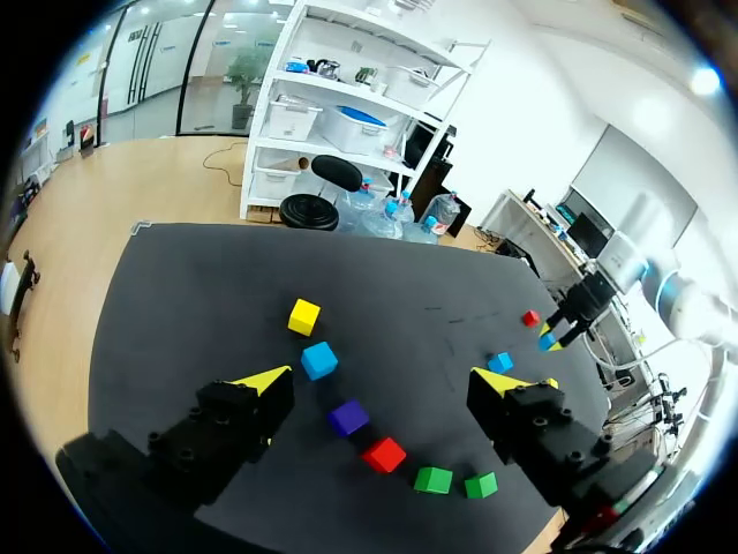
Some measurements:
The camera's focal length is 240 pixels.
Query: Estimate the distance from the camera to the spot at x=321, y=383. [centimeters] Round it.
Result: 26 centimeters
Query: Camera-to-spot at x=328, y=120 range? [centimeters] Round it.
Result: 126 centimeters
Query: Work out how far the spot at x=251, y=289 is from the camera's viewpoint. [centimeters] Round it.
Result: 30 centimeters
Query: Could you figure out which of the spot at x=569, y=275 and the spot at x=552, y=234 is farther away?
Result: the spot at x=569, y=275
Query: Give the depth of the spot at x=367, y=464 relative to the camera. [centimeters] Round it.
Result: 21 centimeters
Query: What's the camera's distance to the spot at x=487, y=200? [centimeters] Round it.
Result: 247 centimeters
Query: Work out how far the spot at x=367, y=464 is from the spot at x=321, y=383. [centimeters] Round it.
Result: 11 centimeters
